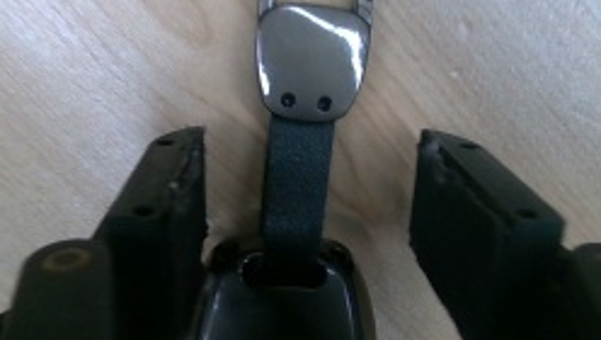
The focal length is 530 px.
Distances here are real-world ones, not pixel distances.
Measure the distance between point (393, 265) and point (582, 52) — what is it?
0.058 m

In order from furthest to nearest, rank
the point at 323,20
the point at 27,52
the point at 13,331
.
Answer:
1. the point at 27,52
2. the point at 323,20
3. the point at 13,331

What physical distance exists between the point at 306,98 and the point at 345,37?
0.011m

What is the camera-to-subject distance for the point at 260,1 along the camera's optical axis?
9.8cm

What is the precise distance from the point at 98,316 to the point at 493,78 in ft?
0.282

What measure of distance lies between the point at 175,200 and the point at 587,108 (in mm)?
86

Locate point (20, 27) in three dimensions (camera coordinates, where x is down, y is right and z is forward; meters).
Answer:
(-0.028, -0.055, 0.099)

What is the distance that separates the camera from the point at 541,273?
71 mm

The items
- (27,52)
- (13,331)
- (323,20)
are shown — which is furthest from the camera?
(27,52)

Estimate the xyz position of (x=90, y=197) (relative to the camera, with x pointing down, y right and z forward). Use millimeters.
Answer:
(6, -45, 110)

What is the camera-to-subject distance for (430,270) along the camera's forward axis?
0.089 metres

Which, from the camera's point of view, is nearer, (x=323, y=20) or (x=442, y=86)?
(x=323, y=20)

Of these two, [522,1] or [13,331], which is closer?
[13,331]

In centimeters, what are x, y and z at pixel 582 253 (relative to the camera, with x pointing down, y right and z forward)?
(1.1, 3.6, 7.0)

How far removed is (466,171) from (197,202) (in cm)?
4.2

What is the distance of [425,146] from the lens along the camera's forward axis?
0.092m

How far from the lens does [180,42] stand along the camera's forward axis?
0.102m

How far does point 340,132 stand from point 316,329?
4.1 centimetres

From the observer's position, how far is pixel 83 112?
0.343 feet

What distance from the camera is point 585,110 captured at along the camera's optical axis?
0.110 m

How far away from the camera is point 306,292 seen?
0.086m

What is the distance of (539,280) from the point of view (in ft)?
0.235

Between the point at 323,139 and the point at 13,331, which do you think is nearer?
the point at 13,331
